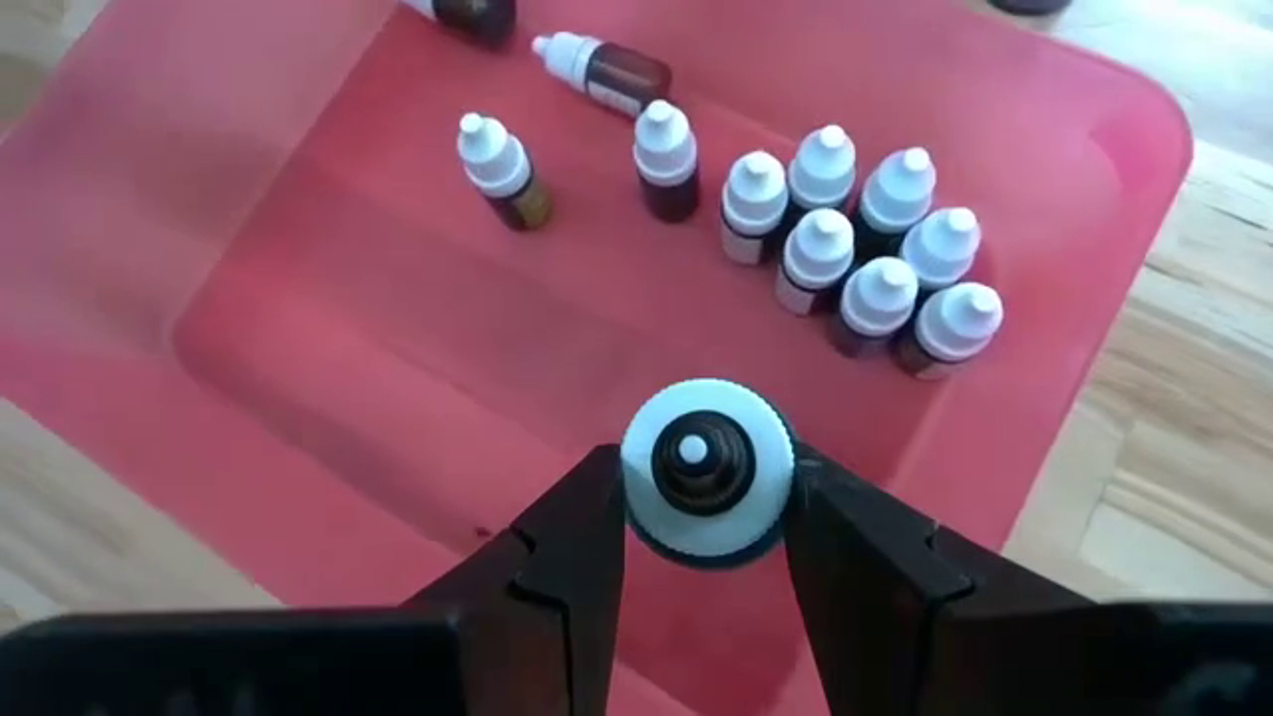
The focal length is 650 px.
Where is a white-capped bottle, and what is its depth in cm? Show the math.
Pixel: (820, 241)
Edges: (786, 247), (842, 275)
Apparent size = sqrt((842 - 786)^2 + (275 - 247)^2) = 63 px
True size: about 1.7 cm
Depth = focal length * true size / apparent size = 650 * 1.7 / 63 = 17.5 cm
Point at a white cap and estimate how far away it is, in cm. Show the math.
Pixel: (882, 289)
Edges: (869, 335), (889, 256)
Apparent size = sqrt((889 - 869)^2 + (335 - 256)^2) = 81 px
True size: about 2.1 cm
Depth = focal length * true size / apparent size = 650 * 2.1 / 81 = 16.9 cm
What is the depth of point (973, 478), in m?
0.185
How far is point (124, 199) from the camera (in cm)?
19.4
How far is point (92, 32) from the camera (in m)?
0.168
